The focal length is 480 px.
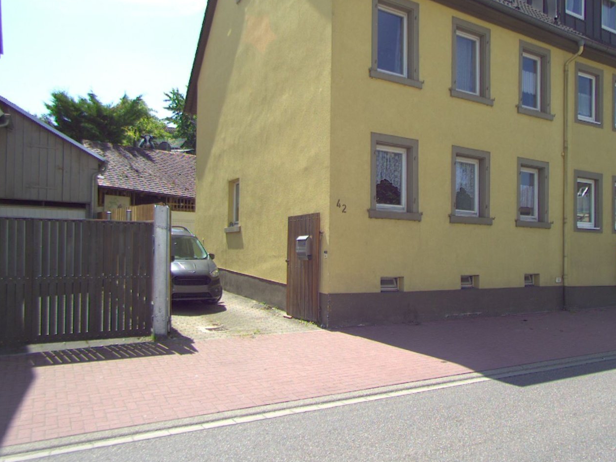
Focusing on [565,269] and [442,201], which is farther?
[565,269]

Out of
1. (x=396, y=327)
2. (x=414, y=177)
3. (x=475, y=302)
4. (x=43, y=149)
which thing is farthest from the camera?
(x=43, y=149)

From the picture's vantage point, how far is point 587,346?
792cm

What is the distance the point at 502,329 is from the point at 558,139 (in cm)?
601

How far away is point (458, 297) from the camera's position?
10456 millimetres

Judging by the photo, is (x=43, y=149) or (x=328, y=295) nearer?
(x=328, y=295)

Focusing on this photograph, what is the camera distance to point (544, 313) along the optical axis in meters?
11.0

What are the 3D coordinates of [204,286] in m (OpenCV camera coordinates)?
(-2.26, 1.17, 10.66)

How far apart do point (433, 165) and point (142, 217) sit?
5950mm

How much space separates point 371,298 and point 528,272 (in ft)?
16.8

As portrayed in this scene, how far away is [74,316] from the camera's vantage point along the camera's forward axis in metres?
7.02

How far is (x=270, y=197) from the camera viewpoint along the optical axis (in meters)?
11.1

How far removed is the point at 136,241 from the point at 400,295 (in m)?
5.17

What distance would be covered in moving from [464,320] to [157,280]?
6015 mm

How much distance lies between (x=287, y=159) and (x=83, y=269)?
15.7ft

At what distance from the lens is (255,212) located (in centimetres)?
1185

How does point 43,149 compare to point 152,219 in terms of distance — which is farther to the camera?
point 43,149

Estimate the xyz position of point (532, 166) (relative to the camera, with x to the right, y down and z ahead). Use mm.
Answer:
(5698, -1562, 12171)

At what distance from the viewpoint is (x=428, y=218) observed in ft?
33.5

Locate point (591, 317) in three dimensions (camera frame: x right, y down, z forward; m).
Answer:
(6.35, 1.86, 10.60)

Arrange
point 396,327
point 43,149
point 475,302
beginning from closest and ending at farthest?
point 396,327 → point 475,302 → point 43,149

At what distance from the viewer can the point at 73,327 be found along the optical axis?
7.04m

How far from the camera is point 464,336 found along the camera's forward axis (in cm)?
829
